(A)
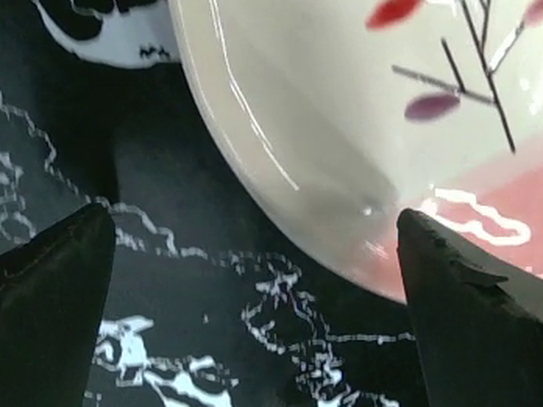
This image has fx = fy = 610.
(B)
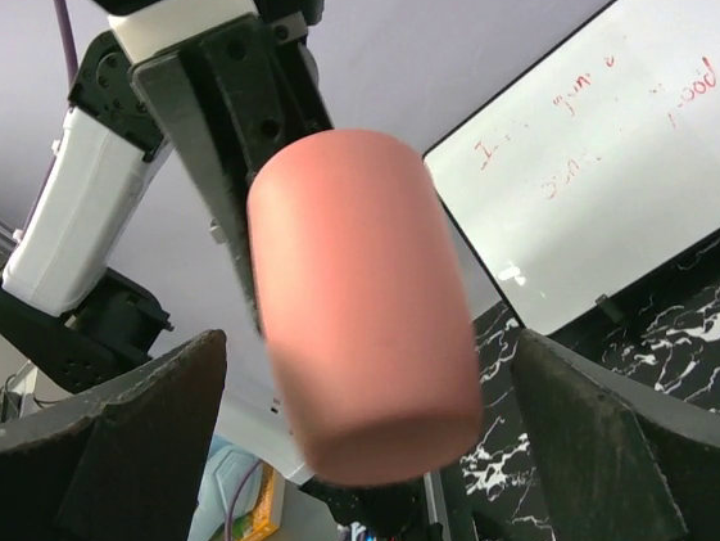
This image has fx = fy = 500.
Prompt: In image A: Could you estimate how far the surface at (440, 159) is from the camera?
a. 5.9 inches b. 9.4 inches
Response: a.

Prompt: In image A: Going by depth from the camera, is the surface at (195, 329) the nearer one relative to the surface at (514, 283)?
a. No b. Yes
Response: a.

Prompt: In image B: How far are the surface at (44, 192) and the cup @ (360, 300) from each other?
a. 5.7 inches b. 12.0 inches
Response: b.

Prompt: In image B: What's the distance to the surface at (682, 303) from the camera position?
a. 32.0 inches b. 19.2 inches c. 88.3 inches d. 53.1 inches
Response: b.

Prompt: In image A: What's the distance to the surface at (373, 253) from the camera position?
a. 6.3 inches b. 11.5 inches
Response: a.

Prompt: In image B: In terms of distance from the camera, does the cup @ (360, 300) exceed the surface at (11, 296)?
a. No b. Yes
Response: a.

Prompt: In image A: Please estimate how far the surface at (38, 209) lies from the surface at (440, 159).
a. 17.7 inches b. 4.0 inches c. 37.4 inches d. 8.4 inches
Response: b.

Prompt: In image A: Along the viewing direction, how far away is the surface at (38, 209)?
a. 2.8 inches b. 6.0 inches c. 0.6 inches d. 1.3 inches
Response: b.

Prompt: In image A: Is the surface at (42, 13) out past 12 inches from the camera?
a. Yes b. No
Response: b.

